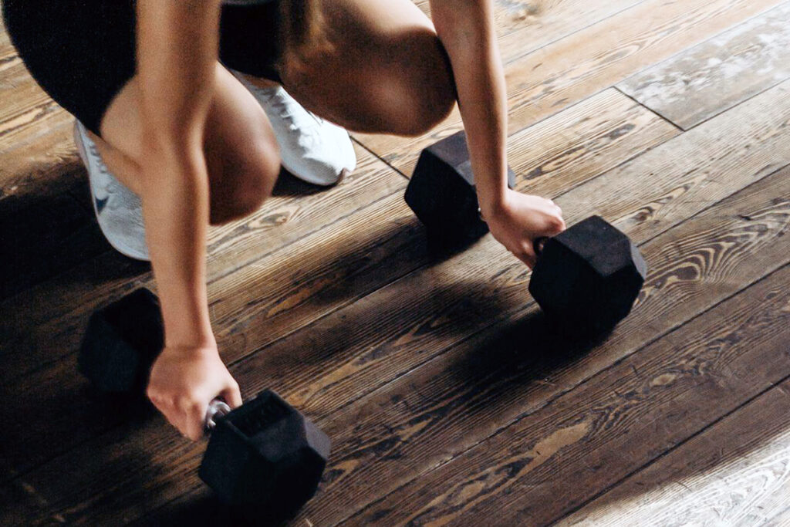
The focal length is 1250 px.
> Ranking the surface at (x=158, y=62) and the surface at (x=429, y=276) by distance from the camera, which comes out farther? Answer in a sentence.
Between the surface at (x=158, y=62) and the surface at (x=429, y=276), the greater distance from the camera belongs to the surface at (x=429, y=276).
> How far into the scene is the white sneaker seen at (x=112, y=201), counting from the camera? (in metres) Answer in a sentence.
The scene depth at the white sneaker seen at (x=112, y=201) is 1.45 metres.
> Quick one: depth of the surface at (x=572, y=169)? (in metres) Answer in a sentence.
The camera is separated from the surface at (x=572, y=169) by 1.53 metres.
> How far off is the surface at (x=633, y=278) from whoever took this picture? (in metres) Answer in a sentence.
The distance between the camera and the surface at (x=633, y=278) comes out to 1.29 metres.
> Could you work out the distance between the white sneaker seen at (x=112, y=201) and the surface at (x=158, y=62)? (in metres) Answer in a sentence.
Measured in 3D, the distance from the white sneaker seen at (x=112, y=201) to the surface at (x=158, y=62) is 0.43 metres.
